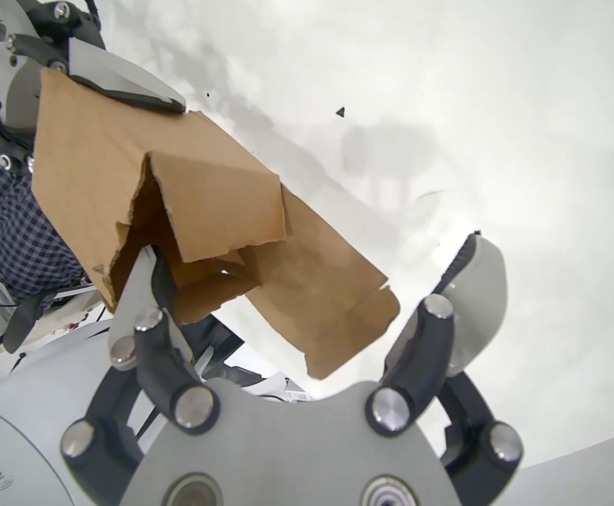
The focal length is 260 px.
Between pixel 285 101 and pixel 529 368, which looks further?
pixel 529 368

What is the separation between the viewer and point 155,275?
0.098 meters

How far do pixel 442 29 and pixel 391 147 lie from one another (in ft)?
0.284

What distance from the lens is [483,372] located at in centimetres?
27.5

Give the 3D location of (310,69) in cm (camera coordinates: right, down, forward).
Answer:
(0.2, -14.9, 19.3)

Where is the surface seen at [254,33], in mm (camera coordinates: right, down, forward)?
(-44, -182, 191)

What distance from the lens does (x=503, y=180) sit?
18.9cm

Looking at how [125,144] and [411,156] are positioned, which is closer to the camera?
[125,144]

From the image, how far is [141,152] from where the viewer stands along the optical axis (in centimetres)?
7.9

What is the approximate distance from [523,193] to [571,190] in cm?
3.4

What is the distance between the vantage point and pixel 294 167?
0.236 metres

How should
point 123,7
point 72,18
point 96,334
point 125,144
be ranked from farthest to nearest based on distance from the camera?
1. point 96,334
2. point 123,7
3. point 72,18
4. point 125,144

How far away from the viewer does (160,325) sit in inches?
3.23

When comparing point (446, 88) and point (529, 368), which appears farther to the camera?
point (529, 368)

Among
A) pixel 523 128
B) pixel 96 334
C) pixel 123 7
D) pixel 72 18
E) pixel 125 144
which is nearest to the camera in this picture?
pixel 125 144

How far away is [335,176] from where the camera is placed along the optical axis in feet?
0.748

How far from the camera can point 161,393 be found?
0.217 ft

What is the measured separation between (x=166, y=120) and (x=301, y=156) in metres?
0.135

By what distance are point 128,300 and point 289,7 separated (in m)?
0.229

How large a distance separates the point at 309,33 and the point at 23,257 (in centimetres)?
73.0

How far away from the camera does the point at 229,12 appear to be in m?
0.188

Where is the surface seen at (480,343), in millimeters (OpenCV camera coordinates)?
(54, 28, 81)

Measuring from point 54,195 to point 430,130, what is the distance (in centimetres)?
23.5
